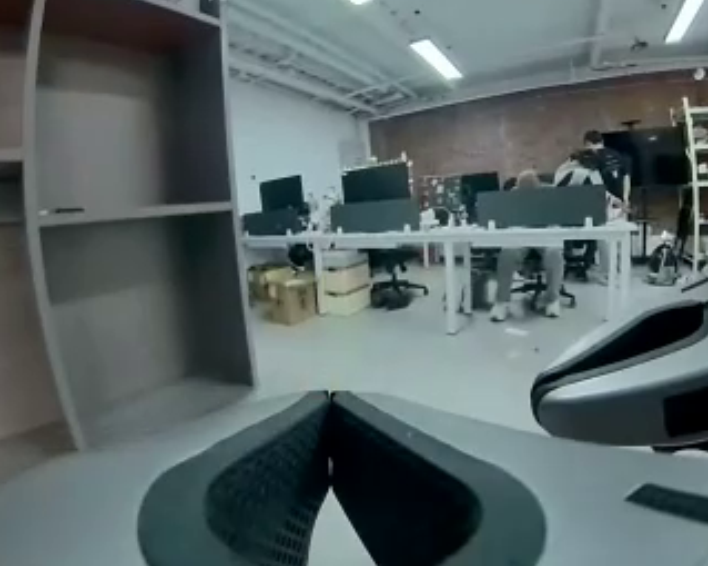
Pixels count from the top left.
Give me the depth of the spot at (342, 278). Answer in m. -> 2.924m.
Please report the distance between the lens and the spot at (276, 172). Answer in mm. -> 3783mm.
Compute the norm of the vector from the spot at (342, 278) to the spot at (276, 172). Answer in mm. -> 1761mm.
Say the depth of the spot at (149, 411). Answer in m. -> 0.400m.
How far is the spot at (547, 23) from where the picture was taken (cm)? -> 268.9cm.
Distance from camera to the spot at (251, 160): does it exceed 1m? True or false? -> True.
